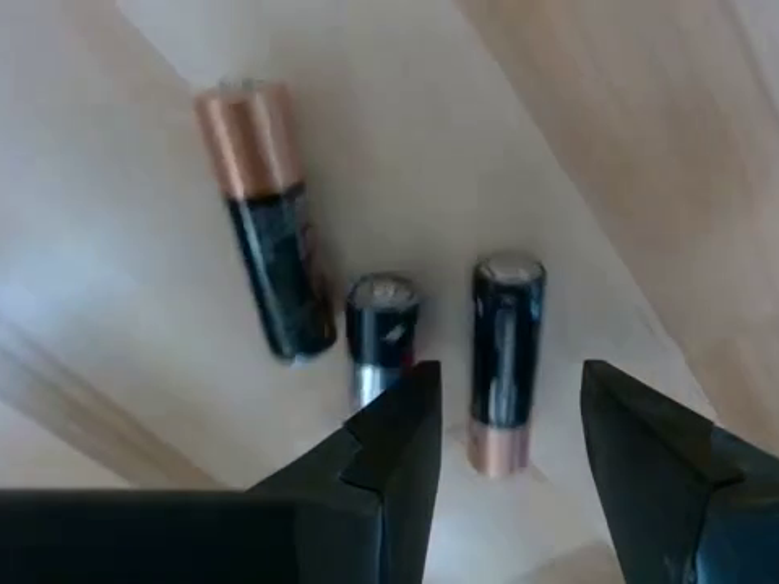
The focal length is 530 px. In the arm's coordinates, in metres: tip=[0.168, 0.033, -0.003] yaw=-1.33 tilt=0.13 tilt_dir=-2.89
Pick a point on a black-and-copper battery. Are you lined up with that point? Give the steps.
Black-and-copper battery: pixel (507, 273)
Spot straight below the gripper: (509, 387)
Gap right in the picture ≈ -0.002 m
Gap up in the picture ≈ 0.026 m
Picture right, in the arm's axes = (cos(yaw), sin(yaw)) = (cos(-1.33), sin(-1.33)) = (0.238, -0.971)
Picture up, in the arm's axes = (-sin(yaw), cos(yaw)) = (0.971, 0.238)
Move = gap right · picture right + gap up · picture up = -0.002 · (0.238, -0.971) + 0.026 · (0.971, 0.238) = (0.025, 0.008) m
New position = tip + move = (0.168, 0.033) + (0.025, 0.008) = (0.193, 0.041) m
Length of the move = √(0.025² + 0.008²) = 0.026 m
Lined up (within 0.02 m)? 0.026 ≥ 0.02, so no
